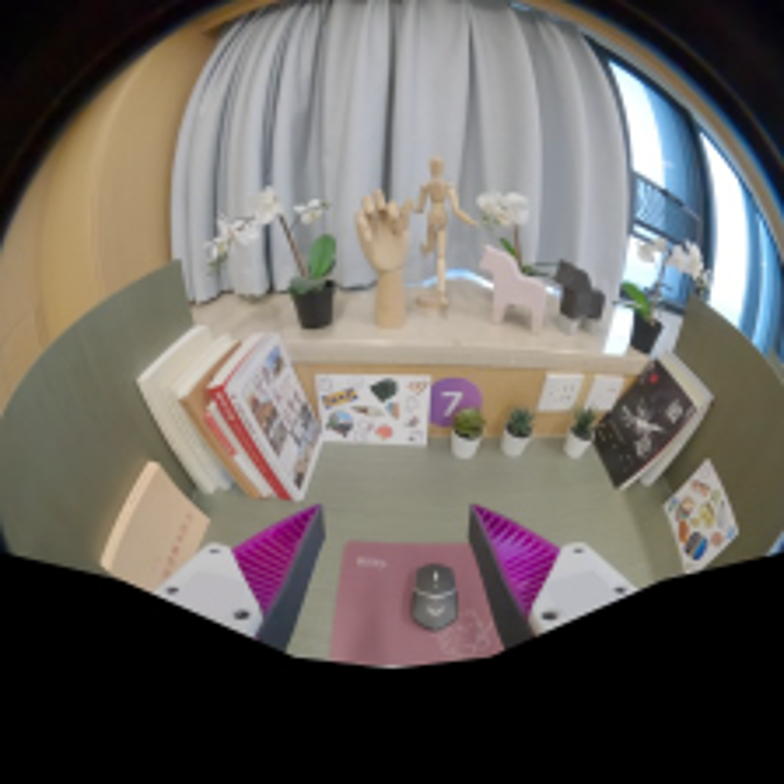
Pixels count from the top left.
- From the camera's spot, on which side of the picture card at [351, 411] should I tell someone to look for the book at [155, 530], right or left?
- Left
- Splitting the picture with one vertical line so the book and the picture card at [351, 411] land on different sides, which side gets the picture card at [351, 411]: right or left?
- Right
- If the picture were flipped upside down, would the picture card at [351, 411] be above the book?
- No
- Starting a slow downward pan at the top of the picture, which would a viewer see before the other: the book or the picture card at [351, 411]?
- The picture card
